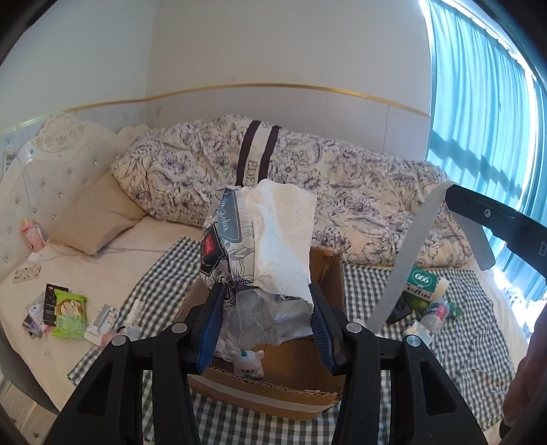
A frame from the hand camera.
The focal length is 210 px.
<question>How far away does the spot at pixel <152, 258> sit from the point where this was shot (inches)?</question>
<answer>22.3in</answer>
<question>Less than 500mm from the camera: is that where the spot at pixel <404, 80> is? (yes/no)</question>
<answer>no</answer>
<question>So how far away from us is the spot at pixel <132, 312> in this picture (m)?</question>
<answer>0.393m</answer>
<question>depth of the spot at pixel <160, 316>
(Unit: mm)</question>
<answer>394mm</answer>
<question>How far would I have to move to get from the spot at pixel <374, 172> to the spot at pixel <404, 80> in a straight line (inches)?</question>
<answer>33.0in</answer>
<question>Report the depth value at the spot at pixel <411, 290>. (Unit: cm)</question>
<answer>40.6cm</answer>
